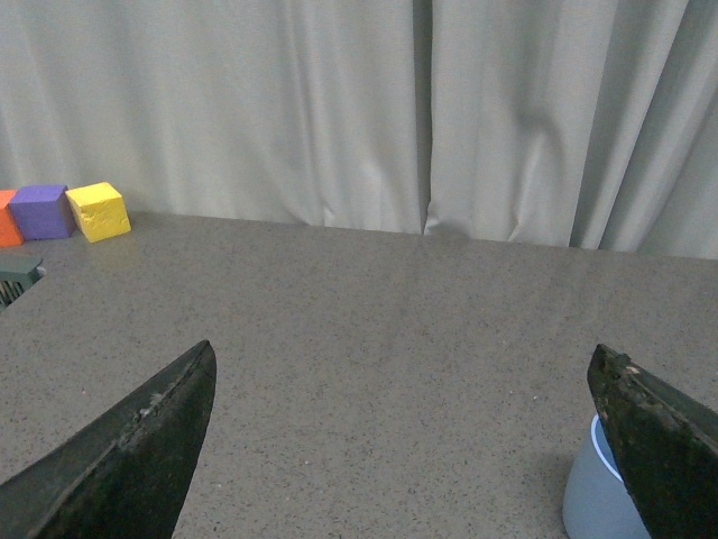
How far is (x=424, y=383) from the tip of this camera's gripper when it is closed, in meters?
0.363

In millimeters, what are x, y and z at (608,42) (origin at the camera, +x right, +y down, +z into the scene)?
(301, -282, 535)

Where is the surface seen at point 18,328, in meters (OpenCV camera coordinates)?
(-0.375, 0.058, 0.490)

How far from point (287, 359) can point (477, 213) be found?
1.243ft

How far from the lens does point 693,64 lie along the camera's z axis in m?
0.548

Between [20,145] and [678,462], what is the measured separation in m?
0.842

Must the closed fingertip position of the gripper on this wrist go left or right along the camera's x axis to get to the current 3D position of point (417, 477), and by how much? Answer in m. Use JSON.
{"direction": "right", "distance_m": 0.040}

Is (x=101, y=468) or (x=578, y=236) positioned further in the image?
(x=578, y=236)

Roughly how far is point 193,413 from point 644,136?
2.333 feet

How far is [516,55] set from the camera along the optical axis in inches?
22.30

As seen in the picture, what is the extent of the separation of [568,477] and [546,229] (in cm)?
42.4

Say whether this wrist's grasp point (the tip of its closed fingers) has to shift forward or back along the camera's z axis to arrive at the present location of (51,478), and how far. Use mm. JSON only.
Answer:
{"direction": "back", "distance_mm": 42}

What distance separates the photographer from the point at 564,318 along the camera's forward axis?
55.2cm

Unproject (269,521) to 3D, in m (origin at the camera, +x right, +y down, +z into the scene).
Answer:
(-0.067, 0.186, 0.337)

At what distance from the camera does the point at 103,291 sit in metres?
0.551

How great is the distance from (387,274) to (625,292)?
0.327 metres

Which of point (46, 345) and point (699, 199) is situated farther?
point (699, 199)

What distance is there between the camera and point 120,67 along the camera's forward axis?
60.0 centimetres

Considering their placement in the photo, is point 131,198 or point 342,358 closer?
point 342,358

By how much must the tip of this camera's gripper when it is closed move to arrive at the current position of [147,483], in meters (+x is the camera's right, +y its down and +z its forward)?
(-0.043, 0.012, -0.030)

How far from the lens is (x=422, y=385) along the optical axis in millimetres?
446

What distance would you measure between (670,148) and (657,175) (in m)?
0.039

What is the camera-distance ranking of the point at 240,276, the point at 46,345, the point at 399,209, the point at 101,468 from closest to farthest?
the point at 101,468 → the point at 46,345 → the point at 240,276 → the point at 399,209

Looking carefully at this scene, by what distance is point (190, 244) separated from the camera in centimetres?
66.0

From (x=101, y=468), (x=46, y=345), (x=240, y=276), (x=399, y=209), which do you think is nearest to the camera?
(x=101, y=468)

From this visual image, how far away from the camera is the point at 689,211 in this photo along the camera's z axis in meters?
0.665

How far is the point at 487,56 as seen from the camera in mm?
565
